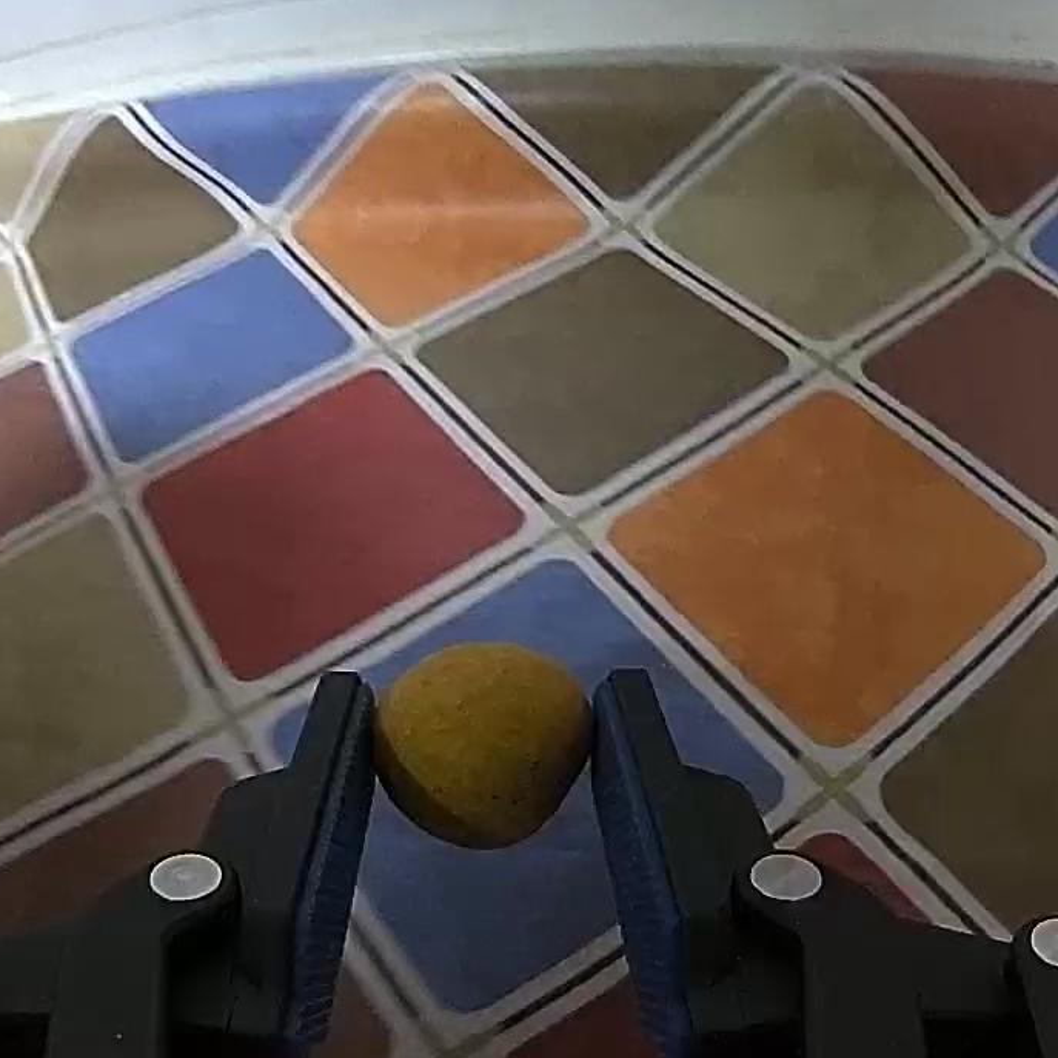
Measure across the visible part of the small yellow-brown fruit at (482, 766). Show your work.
Physical size ≈ 2.5 cm
Edges: (482, 642), (482, 849)
Size in pixels = 849 - 642 = 207 px
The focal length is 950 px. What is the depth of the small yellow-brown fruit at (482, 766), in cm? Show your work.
Distance from the camera = focal length · physical size / size in pixels = 950 · 2.5 / 207 = 11.5 cm
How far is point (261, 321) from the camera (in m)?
0.256
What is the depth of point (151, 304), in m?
0.270
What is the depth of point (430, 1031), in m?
0.126
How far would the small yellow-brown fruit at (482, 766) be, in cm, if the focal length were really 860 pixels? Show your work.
Distance from the camera = focal length · physical size / size in pixels = 860 · 2.5 / 207 = 10.4 cm
